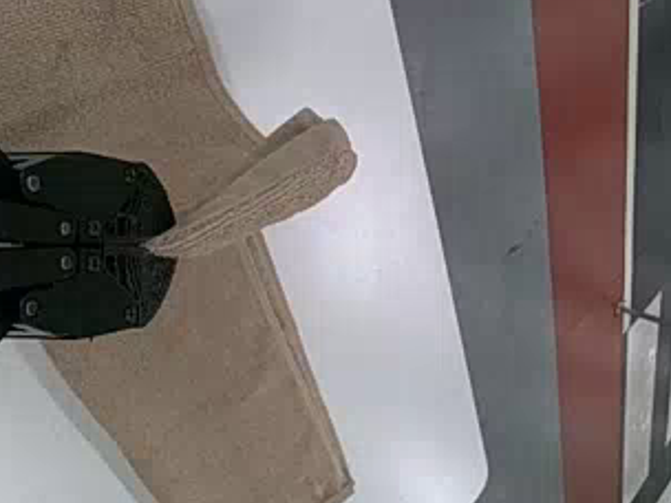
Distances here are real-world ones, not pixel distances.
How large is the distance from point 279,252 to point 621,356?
3462 millimetres

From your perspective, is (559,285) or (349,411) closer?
(349,411)

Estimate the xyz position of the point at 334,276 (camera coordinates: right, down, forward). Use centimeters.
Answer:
(-0.1, 2.4, 45.7)

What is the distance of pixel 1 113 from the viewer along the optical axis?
0.895 ft

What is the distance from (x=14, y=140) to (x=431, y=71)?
1510 millimetres

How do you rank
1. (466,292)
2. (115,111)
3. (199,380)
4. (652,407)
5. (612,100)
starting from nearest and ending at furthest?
(115,111)
(199,380)
(466,292)
(612,100)
(652,407)

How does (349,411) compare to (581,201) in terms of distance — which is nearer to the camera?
(349,411)

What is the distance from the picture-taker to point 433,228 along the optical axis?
1.723ft

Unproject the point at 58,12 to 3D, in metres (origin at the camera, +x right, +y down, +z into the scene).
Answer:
(-0.159, -0.138, 0.272)

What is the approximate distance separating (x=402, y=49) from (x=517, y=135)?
0.73 metres

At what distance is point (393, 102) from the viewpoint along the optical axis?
449 millimetres

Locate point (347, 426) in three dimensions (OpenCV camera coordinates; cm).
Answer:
(1.3, 19.1, 52.2)

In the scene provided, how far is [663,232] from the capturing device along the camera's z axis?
10.435 feet

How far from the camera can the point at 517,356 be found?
7.693 feet

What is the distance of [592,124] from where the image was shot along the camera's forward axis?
231.7cm

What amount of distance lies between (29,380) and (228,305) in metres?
0.14

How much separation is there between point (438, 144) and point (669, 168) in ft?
7.37

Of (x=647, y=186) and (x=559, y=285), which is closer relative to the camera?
(x=559, y=285)

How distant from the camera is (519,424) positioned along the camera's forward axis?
8.234ft

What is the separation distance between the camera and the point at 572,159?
2.27 metres

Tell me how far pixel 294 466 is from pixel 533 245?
2005 millimetres

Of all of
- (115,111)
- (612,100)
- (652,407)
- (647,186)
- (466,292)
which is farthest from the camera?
(652,407)

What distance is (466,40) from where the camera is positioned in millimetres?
1662
